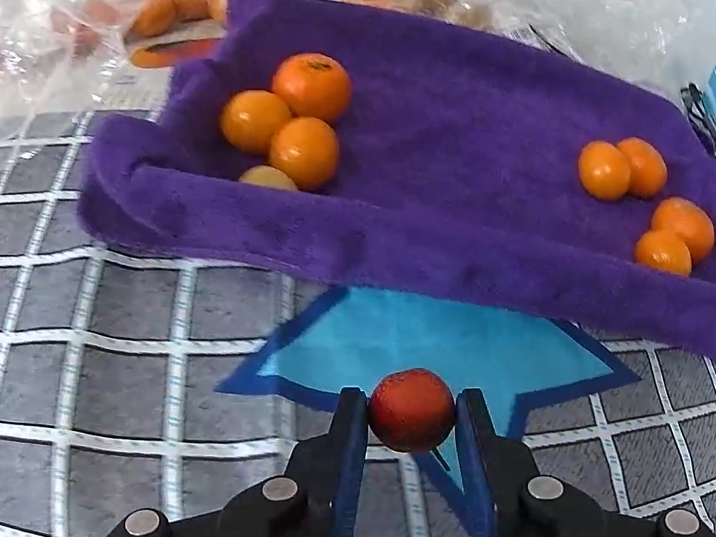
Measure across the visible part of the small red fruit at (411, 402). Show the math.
True size: about 2.1 cm
Edge pixels: (411, 369), (411, 452)
Size in the image = 452 - 369 = 83 px
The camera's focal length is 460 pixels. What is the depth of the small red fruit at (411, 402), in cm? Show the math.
Distance = focal length * true size / size in the image = 460 * 2.1 / 83 = 11.6 cm
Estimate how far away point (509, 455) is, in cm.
8.8
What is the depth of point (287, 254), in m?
0.17
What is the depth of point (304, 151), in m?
0.19
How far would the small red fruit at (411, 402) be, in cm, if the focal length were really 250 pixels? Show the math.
Distance = focal length * true size / size in the image = 250 * 2.1 / 83 = 6.3 cm
